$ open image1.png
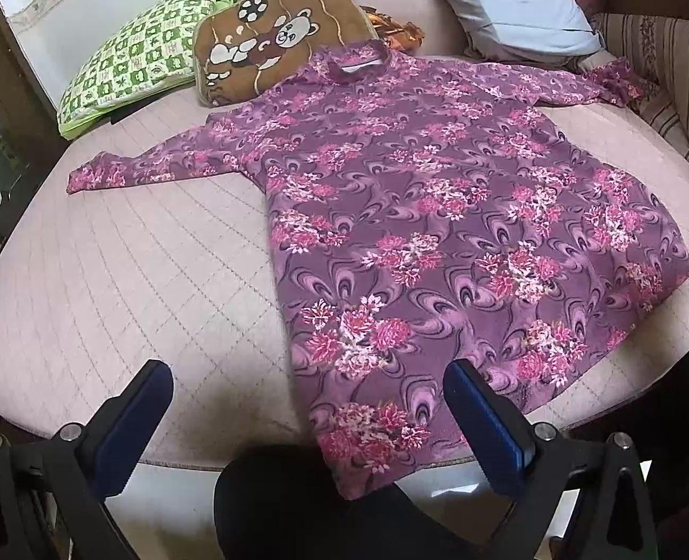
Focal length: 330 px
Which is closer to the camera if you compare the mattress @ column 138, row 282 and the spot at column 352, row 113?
The mattress @ column 138, row 282.
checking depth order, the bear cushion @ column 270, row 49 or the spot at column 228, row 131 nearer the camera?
The spot at column 228, row 131.
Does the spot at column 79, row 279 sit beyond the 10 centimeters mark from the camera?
Yep.
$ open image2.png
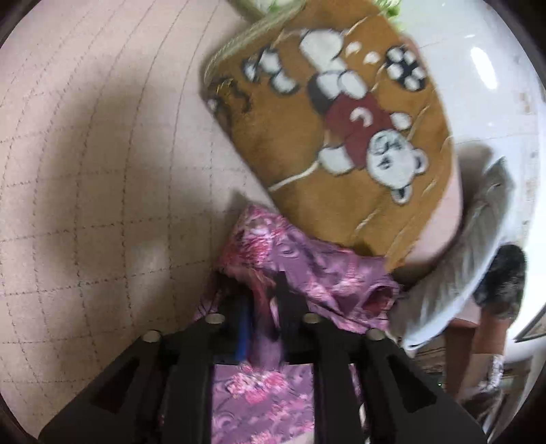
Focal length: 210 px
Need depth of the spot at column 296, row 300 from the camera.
Around 9.5 centimeters.
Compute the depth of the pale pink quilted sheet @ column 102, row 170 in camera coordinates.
Around 10.4 centimeters.
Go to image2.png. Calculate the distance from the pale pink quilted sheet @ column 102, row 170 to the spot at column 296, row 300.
Around 14.0 centimeters.
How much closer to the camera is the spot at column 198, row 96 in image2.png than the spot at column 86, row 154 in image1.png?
36.8 centimeters.
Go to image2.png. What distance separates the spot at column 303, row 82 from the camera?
Around 16.4 centimeters.
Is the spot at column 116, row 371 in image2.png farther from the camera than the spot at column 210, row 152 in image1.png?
Nope.
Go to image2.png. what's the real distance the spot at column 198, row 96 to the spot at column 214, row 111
Around 2.2 centimeters.
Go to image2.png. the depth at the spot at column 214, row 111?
Around 15.4 centimeters.
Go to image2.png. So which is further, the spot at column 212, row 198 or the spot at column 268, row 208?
The spot at column 268, row 208.
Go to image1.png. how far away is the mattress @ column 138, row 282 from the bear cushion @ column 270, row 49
Around 50.8 centimeters.
